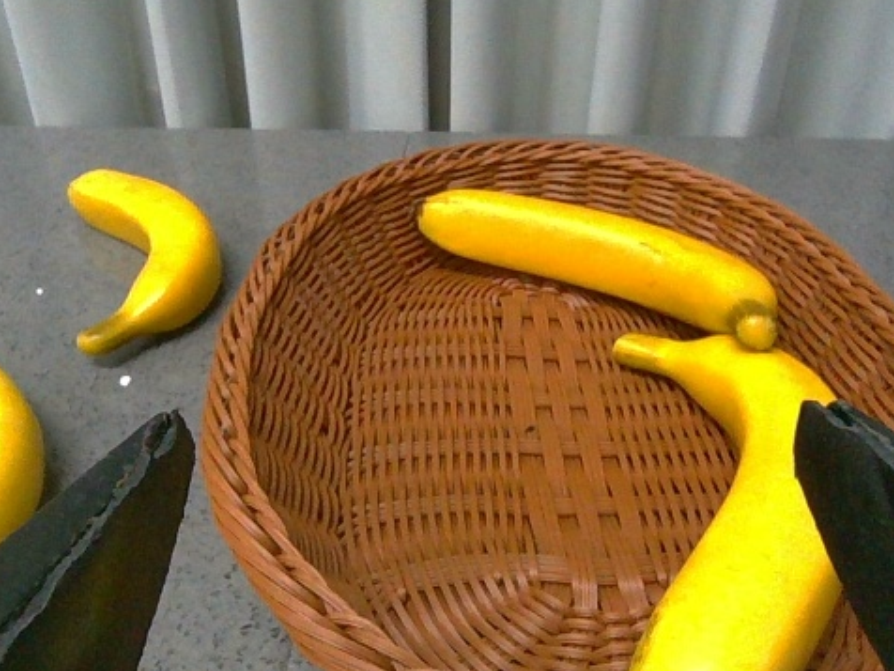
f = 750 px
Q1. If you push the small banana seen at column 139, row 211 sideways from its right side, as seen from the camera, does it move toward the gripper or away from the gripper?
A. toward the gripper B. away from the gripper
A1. B. away from the gripper

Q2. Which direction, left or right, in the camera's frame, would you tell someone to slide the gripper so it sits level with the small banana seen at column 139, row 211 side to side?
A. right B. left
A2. B. left

